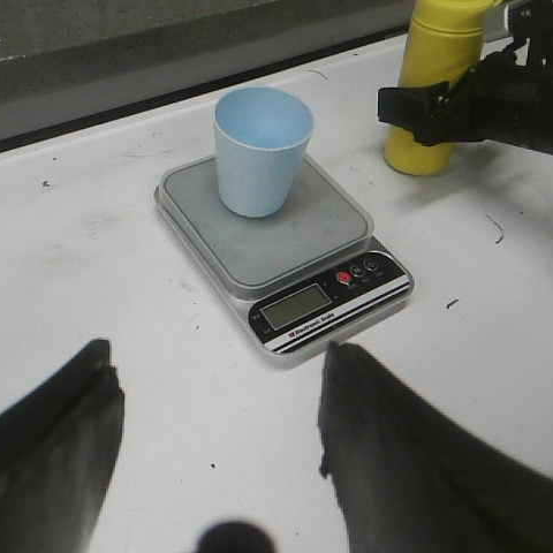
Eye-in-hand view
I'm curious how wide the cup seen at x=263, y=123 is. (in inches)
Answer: 2.5
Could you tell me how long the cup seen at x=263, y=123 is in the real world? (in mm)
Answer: 100
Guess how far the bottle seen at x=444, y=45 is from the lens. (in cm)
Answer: 45.0
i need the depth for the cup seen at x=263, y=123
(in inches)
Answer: 17.8
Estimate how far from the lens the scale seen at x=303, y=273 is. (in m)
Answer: 0.442
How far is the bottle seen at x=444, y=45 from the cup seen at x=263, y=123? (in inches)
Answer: 6.1
